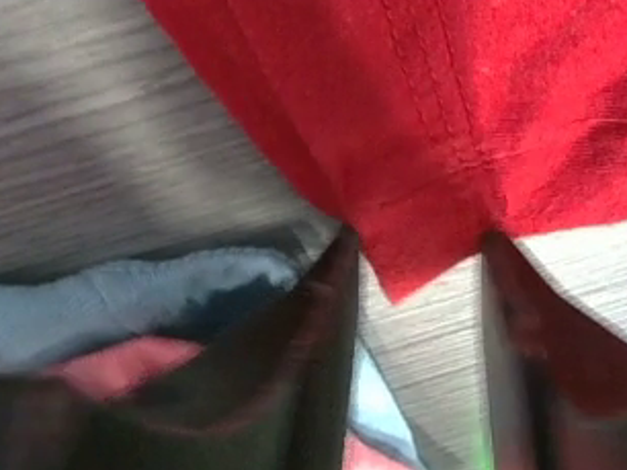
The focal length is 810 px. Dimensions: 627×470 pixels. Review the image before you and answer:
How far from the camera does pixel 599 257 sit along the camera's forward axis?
0.574ft

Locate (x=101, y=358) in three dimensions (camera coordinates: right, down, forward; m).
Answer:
(-0.034, 0.020, 0.142)

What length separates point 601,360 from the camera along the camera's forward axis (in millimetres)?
82

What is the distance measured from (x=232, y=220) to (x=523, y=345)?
6.6 centimetres

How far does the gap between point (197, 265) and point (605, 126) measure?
0.240ft

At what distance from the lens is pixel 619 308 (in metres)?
0.200

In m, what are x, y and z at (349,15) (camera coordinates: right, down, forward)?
(0.005, -0.028, 0.102)

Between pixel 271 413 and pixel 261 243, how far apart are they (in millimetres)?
82

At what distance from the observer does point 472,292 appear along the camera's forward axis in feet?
0.587

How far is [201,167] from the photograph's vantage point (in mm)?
128

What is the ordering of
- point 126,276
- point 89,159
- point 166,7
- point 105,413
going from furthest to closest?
point 126,276
point 89,159
point 166,7
point 105,413

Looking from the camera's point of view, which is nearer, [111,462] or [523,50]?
[111,462]

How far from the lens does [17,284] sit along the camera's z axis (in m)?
0.148

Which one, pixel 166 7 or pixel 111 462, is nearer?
pixel 111 462

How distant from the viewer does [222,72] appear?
109 mm

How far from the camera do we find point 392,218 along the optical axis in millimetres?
142

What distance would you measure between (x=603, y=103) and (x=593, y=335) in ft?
0.160

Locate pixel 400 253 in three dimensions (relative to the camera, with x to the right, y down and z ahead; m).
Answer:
(0.016, 0.003, 0.151)

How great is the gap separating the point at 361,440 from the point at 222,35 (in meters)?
0.118

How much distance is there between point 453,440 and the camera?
0.268 metres

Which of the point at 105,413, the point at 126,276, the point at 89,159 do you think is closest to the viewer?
the point at 105,413

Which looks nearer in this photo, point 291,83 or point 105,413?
point 105,413

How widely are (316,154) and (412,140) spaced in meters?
0.015
